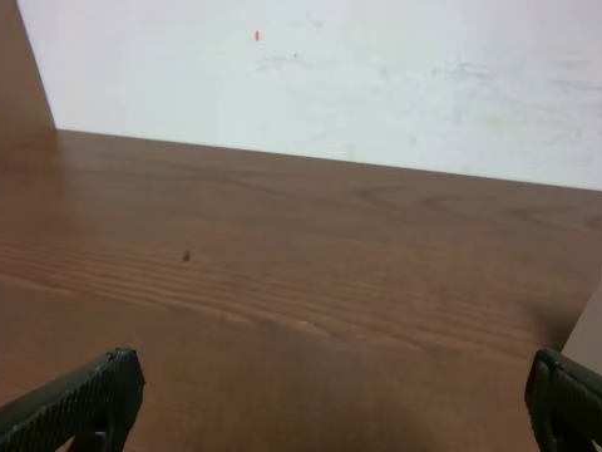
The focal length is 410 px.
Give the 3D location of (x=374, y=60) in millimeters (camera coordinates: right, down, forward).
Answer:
(98, -219, 533)

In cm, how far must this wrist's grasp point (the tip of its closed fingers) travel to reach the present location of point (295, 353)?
22.6

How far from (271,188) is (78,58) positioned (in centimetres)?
36.9

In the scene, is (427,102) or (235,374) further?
(427,102)

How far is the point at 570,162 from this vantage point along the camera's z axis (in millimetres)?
542

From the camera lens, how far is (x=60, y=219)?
0.469 meters

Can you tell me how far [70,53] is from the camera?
629 mm

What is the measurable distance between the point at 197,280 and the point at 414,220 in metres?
0.255

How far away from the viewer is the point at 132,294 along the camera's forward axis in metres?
0.367

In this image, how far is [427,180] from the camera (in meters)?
0.566

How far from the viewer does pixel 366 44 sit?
52.5 centimetres

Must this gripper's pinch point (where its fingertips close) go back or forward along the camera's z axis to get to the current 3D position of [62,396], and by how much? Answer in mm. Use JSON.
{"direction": "back", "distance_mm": 17}

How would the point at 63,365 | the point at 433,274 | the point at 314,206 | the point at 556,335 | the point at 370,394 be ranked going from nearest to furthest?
1. the point at 370,394
2. the point at 63,365
3. the point at 556,335
4. the point at 433,274
5. the point at 314,206

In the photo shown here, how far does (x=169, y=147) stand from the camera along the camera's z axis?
2.122ft

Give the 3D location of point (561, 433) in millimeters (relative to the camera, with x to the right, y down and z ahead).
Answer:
(52, 42, 77)

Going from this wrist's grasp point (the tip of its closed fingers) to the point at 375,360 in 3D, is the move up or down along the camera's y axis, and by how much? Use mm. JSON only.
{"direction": "down", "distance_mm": 69}

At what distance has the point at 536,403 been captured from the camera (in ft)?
0.282

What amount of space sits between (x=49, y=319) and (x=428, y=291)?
0.322 metres

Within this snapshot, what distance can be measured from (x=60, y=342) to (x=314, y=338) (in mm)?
192

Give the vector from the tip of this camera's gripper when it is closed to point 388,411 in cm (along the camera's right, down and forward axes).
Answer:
(5.3, 9.1, 17.6)

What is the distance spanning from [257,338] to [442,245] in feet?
0.745

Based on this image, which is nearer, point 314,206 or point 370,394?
point 370,394

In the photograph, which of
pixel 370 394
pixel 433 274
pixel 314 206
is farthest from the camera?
pixel 314 206

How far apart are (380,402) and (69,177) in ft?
1.599

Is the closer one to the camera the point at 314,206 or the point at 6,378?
the point at 6,378

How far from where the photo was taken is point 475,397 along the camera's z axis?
0.278m

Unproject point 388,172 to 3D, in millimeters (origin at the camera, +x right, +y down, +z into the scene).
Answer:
(127, -77, 583)
